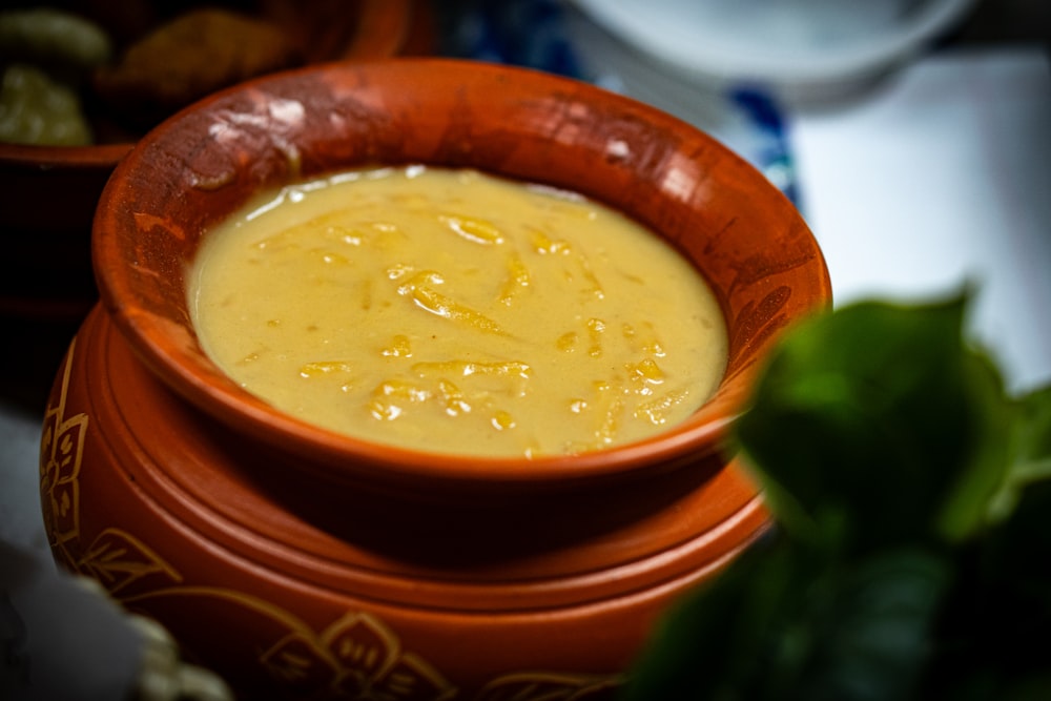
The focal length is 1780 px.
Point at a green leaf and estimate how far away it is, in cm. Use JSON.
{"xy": [877, 428], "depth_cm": 30.5}
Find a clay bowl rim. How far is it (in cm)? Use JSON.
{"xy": [392, 457], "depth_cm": 36.7}
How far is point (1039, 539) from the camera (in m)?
0.313
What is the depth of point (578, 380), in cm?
43.5
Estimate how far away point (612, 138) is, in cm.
50.2
